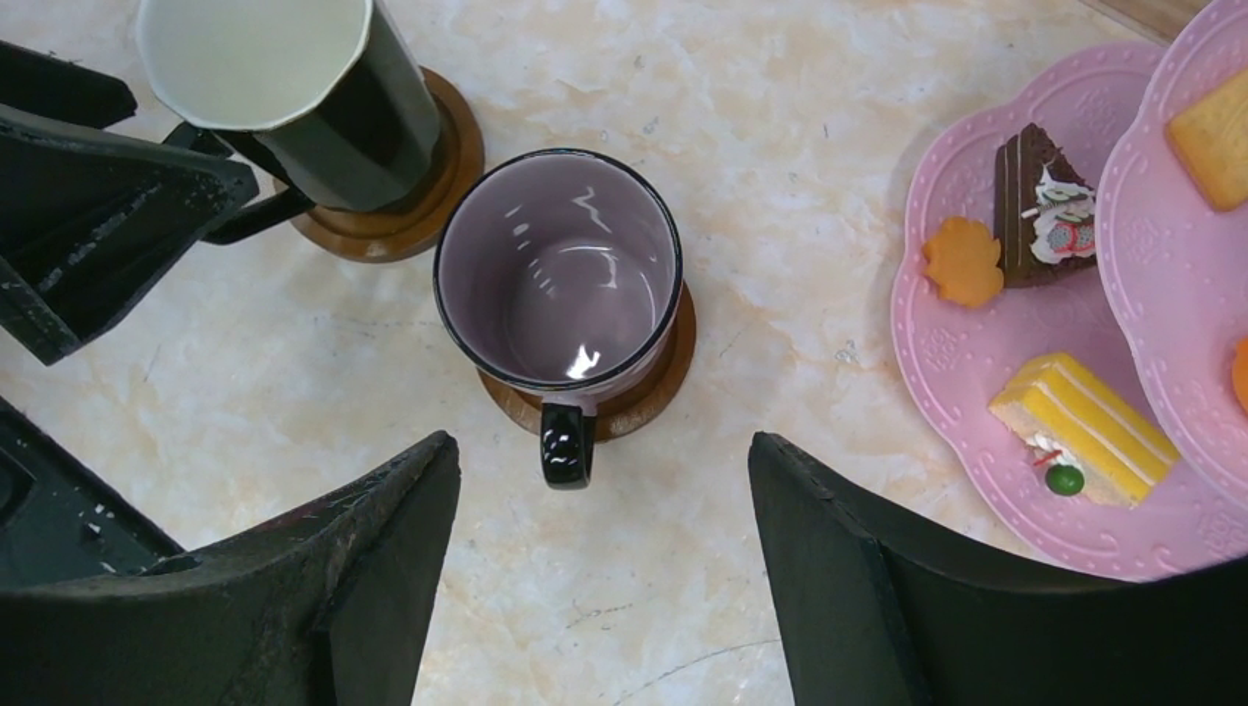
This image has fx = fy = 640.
Question: If this photo were mirrored top-to-bottom, would the smoky translucent mug appear on the right or left of the yellow cake slice located at (1082,425)?
Answer: left

Question: Which side of the image, left or right, is nearer to the yellow cake slice located at (1082,425)?
Answer: right

Question: If the image's left-right axis were kept as is, which side of the smoky translucent mug would the brown cake slice located at (1038,199) be on: left or right?
Answer: right

Question: Suppose the brown cake slice located at (1038,199) gets nudged to the left in the picture; would it end up more centred?
Answer: yes

